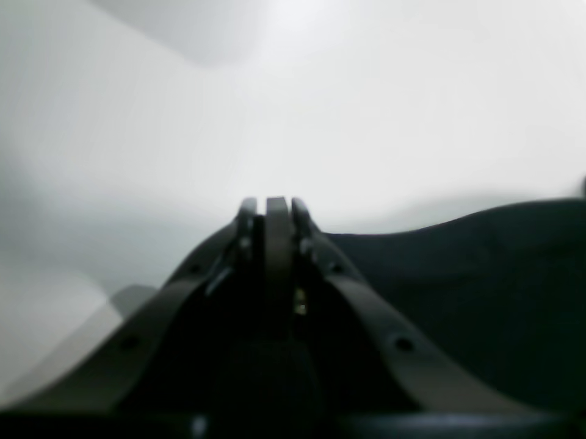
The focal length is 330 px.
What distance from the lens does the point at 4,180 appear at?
0.176 m

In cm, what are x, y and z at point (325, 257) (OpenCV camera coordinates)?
(0.8, 1.0, 9.1)

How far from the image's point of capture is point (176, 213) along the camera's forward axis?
209mm

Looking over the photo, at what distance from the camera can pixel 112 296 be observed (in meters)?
0.184

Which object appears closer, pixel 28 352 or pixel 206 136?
pixel 28 352

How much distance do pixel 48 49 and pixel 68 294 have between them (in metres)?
0.160

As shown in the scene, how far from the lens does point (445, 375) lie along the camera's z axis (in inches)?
2.27

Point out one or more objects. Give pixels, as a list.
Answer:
- T-shirt (482, 286)

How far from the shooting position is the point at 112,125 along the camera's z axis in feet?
0.679

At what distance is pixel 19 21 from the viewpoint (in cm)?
20.4

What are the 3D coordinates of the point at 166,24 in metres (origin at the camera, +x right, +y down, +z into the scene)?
(-0.095, -0.146, 0.242)

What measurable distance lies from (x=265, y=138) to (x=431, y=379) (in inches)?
8.38

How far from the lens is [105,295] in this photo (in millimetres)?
183

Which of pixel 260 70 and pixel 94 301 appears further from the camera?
pixel 260 70

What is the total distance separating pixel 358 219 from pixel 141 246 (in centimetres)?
15.5

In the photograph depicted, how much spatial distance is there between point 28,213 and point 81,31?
0.132 metres

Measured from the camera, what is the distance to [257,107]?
0.249m
